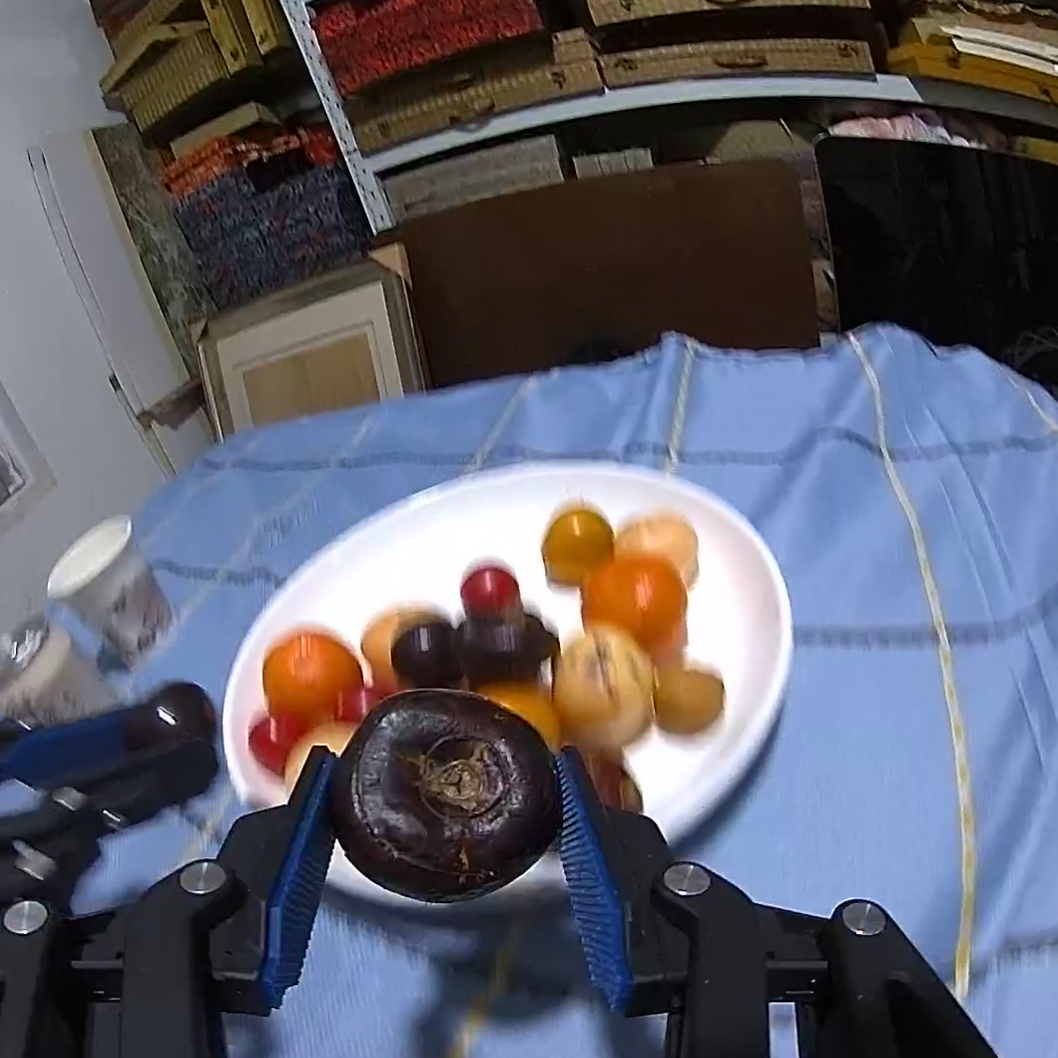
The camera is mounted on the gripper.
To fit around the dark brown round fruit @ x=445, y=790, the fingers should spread 4.1 cm.
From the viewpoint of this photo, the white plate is 35.8 cm away.
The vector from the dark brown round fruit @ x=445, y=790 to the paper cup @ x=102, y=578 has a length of 32.6 cm.
